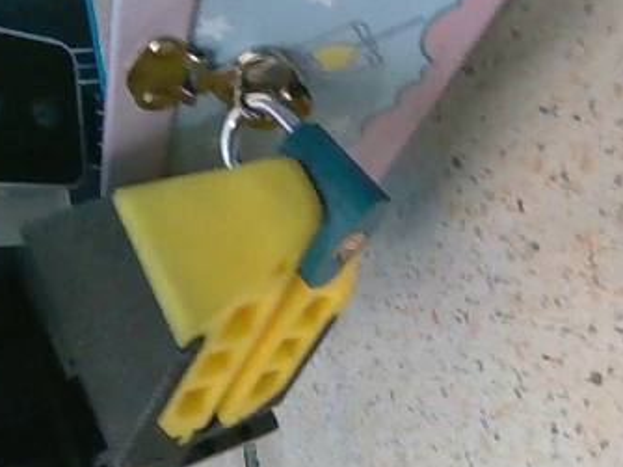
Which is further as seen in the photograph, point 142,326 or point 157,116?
point 157,116

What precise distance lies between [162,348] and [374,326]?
149mm

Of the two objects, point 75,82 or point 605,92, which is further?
point 75,82

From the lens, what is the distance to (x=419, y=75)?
0.166m

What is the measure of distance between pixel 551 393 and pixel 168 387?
106 mm

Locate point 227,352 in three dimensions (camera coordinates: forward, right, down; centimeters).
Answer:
(15.2, -1.8, 2.5)

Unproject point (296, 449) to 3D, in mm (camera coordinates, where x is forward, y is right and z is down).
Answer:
(369, -8, 111)

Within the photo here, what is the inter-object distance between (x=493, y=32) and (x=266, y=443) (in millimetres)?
286

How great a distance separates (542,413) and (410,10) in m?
0.113

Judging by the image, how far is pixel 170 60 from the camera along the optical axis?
0.488 ft

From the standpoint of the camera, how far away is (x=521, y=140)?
193 millimetres

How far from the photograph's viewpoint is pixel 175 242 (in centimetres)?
14.0

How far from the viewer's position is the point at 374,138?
0.185 m

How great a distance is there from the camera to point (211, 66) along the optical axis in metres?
0.154

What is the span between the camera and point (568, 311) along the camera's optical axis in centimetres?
18.4

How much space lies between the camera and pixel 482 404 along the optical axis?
22.0cm

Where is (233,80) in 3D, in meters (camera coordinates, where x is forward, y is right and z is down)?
(0.155, -0.017, -0.032)

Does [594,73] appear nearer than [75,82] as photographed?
Yes

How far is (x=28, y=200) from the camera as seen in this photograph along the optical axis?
199 millimetres

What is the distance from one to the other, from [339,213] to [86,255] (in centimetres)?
5.4

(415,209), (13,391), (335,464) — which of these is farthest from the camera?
(335,464)

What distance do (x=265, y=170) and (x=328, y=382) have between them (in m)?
0.197

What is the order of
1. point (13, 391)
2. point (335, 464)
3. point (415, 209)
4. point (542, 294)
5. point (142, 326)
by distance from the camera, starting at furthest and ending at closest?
1. point (335, 464)
2. point (415, 209)
3. point (542, 294)
4. point (13, 391)
5. point (142, 326)
